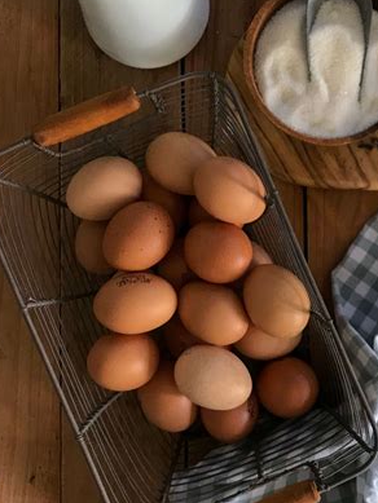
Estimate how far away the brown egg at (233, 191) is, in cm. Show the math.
Edge pixels: (193, 191), (265, 191)
True span ≈ 5.3 cm
Apparent span = 265 - 193 = 72 px
Focal length ≈ 830 px
Depth = focal length × true span / apparent span = 830 × 5.3 / 72 = 61.1 cm
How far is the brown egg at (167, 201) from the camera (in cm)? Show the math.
Edge pixels: (143, 174), (186, 218)
True span ≈ 5.0 cm
Apparent span = √((186 - 143)² + (218 - 174)²) = 62 px
Depth = focal length × true span / apparent span = 830 × 5.0 / 62 = 66.9 cm
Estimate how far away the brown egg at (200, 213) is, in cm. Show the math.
Edge pixels: (192, 198), (192, 227)
True span ≈ 2.3 cm
Apparent span = 227 - 198 = 29 px
Depth = focal length × true span / apparent span = 830 × 2.3 / 29 = 65.8 cm
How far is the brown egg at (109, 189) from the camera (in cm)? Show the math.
Edge pixels: (66, 189), (142, 189)
True span ≈ 5.8 cm
Apparent span = 142 - 66 = 76 px
Depth = focal length × true span / apparent span = 830 × 5.8 / 76 = 63.3 cm
